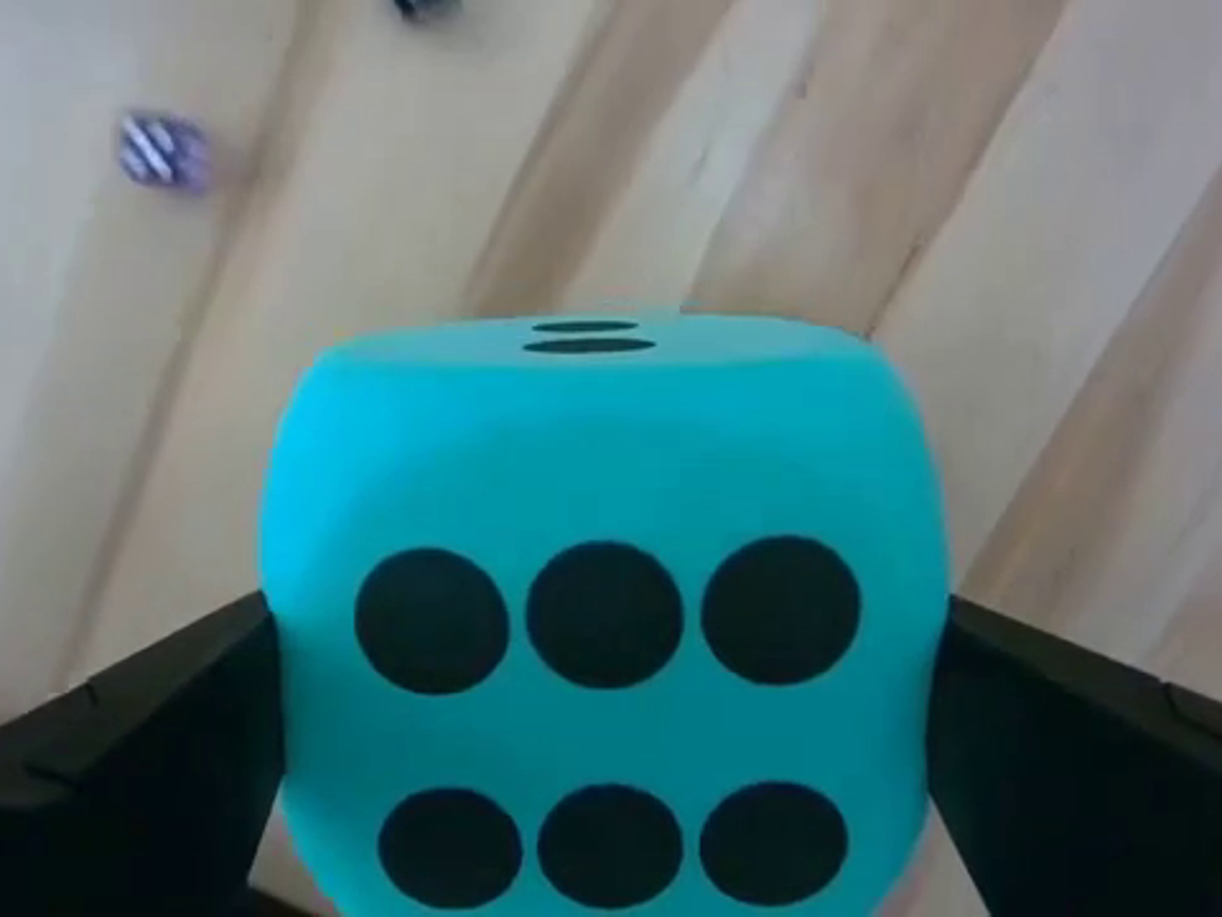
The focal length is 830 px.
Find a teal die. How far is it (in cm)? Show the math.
Pixel: (604, 548)
Endpoints: (278, 616), (943, 616)
Size in pixels = 943 − 278 = 665 px
Physical size ≈ 7.4 cm
Depth = focal length × physical size / size in pixels = 830 × 7.4 / 665 = 9.2 cm
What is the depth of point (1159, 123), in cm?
16.8
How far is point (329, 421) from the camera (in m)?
0.090
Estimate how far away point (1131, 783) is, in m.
0.067
